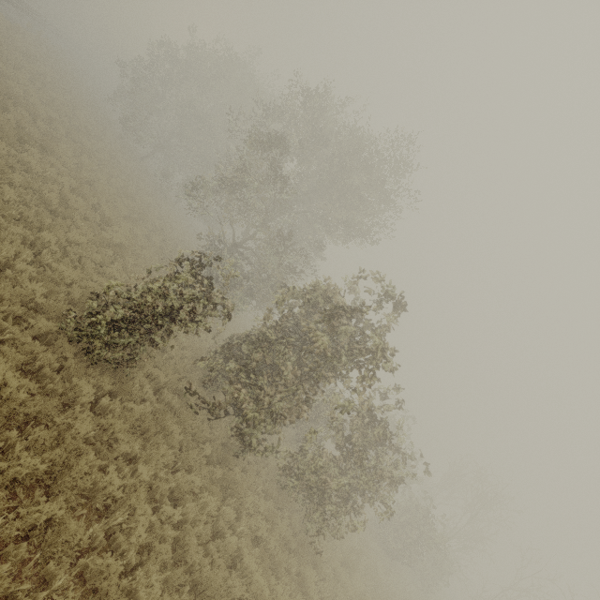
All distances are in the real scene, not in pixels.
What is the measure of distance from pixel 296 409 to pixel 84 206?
11486mm

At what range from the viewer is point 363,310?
7.36 metres

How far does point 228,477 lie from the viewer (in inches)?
349

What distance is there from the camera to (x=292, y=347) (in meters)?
9.69

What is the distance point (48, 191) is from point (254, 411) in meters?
10.8

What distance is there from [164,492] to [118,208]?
15.0 metres

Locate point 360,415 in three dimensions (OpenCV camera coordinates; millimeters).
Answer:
(2060, 3944, 10219)

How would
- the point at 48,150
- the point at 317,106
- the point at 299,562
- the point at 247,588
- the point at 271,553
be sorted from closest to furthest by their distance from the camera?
the point at 247,588 → the point at 271,553 → the point at 299,562 → the point at 48,150 → the point at 317,106

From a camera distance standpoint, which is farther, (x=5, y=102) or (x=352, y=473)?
(x=5, y=102)

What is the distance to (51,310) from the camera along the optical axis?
7.14m

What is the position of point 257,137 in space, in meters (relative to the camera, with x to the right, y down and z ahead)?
(-2.35, -8.97, 16.55)

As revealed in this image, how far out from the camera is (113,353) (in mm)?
6566

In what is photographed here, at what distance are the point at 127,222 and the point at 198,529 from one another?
51.2ft

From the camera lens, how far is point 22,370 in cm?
587

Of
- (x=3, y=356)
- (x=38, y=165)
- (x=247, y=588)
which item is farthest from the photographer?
(x=38, y=165)

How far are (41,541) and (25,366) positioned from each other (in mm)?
2857

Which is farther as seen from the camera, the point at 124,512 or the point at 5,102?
the point at 5,102

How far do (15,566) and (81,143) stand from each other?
2144cm

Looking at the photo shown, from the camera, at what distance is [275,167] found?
16.0m

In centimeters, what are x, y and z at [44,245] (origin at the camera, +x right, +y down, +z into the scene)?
(-750, -161, 881)

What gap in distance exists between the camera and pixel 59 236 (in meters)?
9.12

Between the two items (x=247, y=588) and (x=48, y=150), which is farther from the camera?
(x=48, y=150)

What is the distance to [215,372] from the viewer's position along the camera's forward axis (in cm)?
1076
